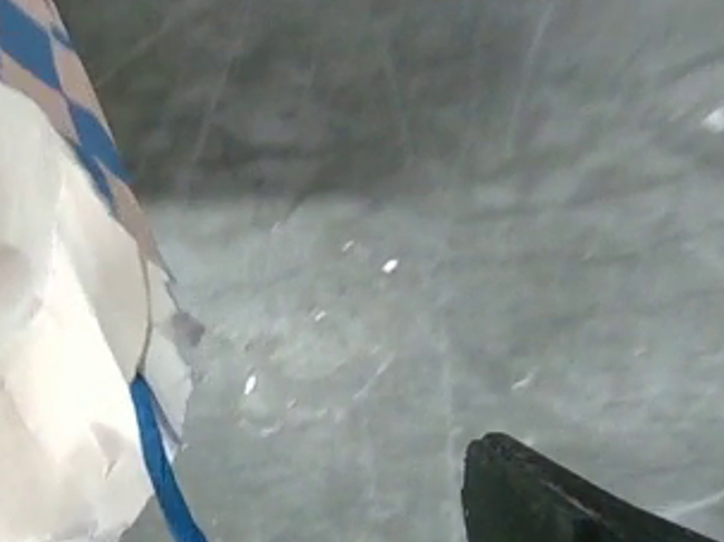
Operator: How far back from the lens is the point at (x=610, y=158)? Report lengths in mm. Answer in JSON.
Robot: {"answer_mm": 217}
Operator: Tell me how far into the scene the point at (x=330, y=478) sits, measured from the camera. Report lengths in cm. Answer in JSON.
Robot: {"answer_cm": 26.6}
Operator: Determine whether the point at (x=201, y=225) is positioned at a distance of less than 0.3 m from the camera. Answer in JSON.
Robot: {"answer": true}
